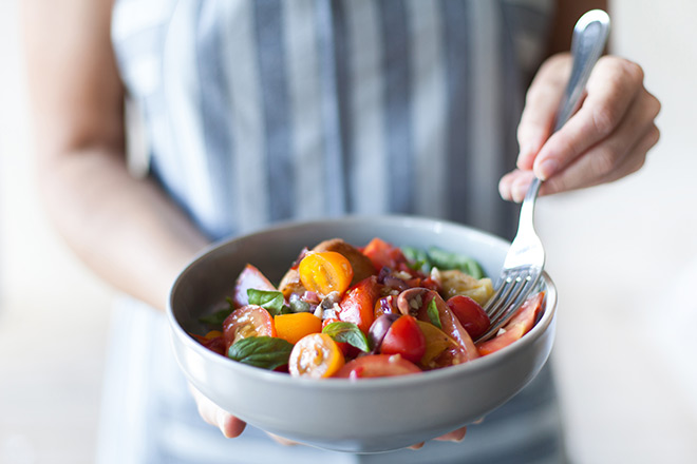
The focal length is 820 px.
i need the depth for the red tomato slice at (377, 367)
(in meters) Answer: 0.378
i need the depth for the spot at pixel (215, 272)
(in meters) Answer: 0.497
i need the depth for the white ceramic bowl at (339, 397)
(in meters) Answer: 0.354
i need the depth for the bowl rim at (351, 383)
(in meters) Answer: 0.351
